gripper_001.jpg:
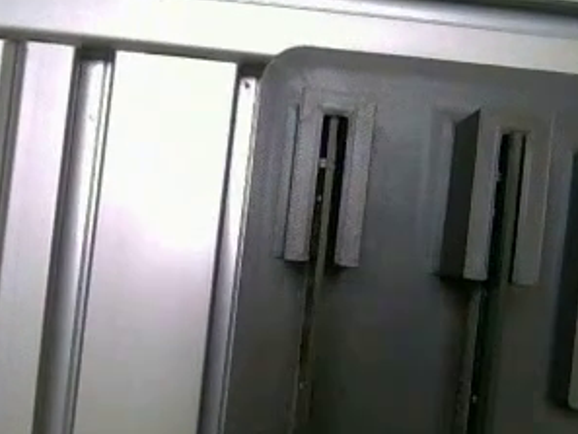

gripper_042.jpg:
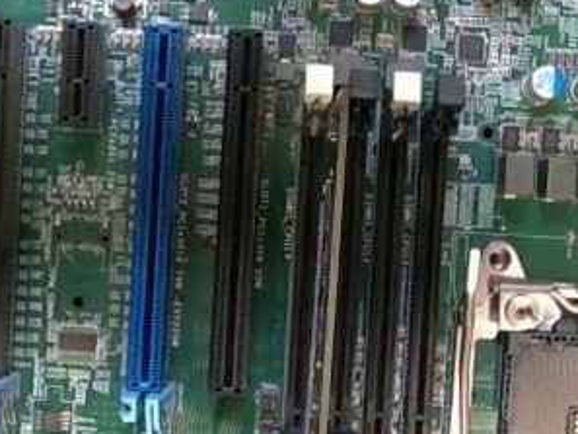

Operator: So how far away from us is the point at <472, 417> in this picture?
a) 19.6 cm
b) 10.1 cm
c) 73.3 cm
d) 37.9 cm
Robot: a
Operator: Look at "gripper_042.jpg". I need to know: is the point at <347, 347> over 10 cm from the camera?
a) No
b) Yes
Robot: b
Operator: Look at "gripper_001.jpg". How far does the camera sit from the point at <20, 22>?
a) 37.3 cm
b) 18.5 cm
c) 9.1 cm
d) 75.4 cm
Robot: b
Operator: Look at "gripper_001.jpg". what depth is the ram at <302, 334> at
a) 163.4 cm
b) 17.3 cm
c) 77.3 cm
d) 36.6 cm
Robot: b
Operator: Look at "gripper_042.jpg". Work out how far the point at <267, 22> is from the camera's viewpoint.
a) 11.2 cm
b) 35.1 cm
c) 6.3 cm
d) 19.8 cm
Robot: d
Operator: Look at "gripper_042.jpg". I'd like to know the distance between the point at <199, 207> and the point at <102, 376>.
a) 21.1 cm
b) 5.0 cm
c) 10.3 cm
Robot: b
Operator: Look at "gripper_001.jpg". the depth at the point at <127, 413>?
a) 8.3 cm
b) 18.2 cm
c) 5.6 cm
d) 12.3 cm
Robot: b
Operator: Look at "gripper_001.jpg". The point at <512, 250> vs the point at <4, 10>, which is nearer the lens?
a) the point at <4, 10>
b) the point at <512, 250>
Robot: b
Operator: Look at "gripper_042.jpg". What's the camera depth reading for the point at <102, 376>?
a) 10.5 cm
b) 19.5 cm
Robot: b
